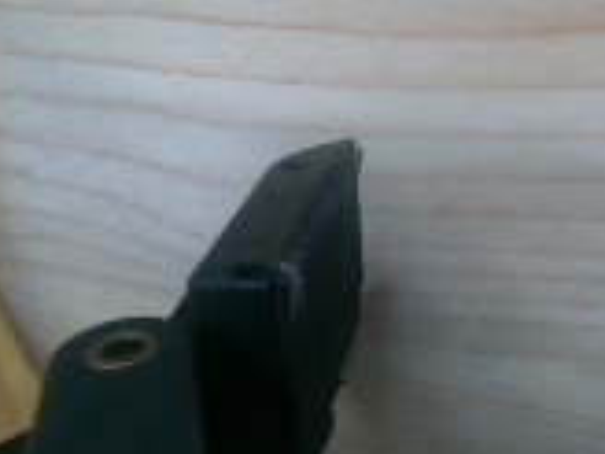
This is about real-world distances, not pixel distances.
Can you measure the point at (23, 156) to the point at (149, 311)? Roughly is fine. 3 cm.
For the point at (127, 57) and the point at (149, 311), how much farther from the camera is the first? Roughly is fine. 2 cm.
Guess how far the point at (23, 156) is from the lens. Roughly is fine. 13 cm.
Estimate, in the real 3D scene, the distance from the point at (492, 334) to the point at (127, 57). Roughly is fine. 8 cm.
Would you say the point at (426, 334) lies more than 20 cm from where the camera is? No.
Report the point-to-point distance between the point at (20, 278) and the point at (426, 334). Roughly is fine. 6 cm.
please estimate depth for the point at (182, 156)
Roughly is fine. 13 cm.
